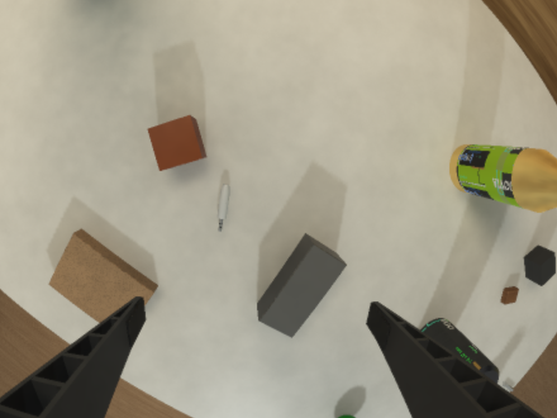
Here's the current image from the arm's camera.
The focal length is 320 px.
**Question:** Along the gripper's own up/down axis, how far is the spot at x=17, y=61 from the gripper's pointing line? Report lengths in centimeters. Number only. Count down as positive.
**Answer:** -19.9

**Question:** How much should the hand move in the plane perpendicular to the gripper's axis to point right at the cube @ x=176, y=142? Report lengths in centimeters. Number only. Positive means right and down.
**Answer:** -6.6, -7.8

**Question:** Distance-wise, which is closer to the fingertips: the plug @ x=223, y=204 or the box @ x=98, y=278?
**Answer:** plug

